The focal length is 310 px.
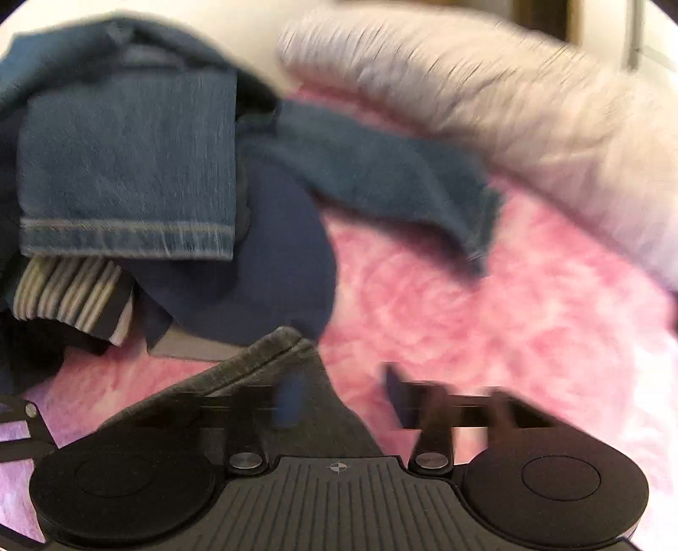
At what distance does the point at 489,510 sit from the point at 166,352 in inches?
7.88

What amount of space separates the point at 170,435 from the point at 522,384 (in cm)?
16.5

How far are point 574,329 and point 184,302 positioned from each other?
0.801ft

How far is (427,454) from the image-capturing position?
60 millimetres

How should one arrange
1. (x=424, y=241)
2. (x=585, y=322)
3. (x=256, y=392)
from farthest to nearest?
(x=424, y=241)
(x=585, y=322)
(x=256, y=392)

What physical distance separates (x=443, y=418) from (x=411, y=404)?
24 millimetres

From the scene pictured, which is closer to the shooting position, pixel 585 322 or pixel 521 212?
pixel 585 322

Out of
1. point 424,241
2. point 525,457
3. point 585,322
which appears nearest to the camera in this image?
point 525,457

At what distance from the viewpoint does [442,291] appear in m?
0.18

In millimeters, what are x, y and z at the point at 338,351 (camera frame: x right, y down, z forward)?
(6, 31, 180)

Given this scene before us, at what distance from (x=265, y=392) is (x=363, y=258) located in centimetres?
13.5

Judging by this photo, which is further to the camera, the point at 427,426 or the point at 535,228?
the point at 535,228

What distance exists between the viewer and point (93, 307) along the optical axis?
0.519ft

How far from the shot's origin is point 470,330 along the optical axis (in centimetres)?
16.7

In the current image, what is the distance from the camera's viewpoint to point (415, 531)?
1.60 inches

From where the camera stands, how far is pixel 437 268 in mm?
194

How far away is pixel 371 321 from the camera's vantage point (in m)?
0.18

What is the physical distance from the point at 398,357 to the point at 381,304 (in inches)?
1.35

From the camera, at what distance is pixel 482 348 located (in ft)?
0.52

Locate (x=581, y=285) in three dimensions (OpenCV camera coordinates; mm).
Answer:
(170, -9, 163)

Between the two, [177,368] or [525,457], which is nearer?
[525,457]

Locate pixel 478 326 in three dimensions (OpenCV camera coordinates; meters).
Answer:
(0.086, 0.017, 0.167)

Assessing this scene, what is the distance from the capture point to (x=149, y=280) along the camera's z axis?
0.560ft
